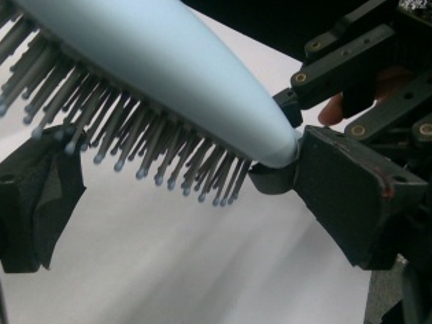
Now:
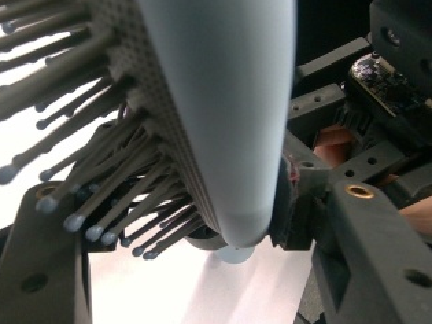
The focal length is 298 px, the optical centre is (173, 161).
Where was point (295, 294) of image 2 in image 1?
[363, 278]
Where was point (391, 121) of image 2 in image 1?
moved
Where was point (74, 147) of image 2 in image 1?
hidden
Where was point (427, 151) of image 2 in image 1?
out of view
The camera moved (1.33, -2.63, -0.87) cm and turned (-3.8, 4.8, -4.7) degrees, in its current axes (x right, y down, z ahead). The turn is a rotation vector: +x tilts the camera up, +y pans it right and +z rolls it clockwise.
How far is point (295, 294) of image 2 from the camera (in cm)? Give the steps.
Match in image 1: (363, 278)
Lens distortion: small
Corrected for the turn = (363, 278) rotated by (3.8, -4.8, 4.7) degrees = (317, 264)
Shift in y = 264 - 294 = -30 px
Pixels from centre = 264 - 161 = 103 px
Depth = (focal length · move down - pixels from centre · move ahead) / shift = (298 · (-2.63) - 103 · (-0.87)) / (-30) = (-783.74 - (-89.61)) / (-30) = -694.13 / (-30) = 23.1 cm
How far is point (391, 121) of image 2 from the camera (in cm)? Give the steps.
Match in image 1: it moved, so can't triangulate
Depth ≈ 11.3 cm
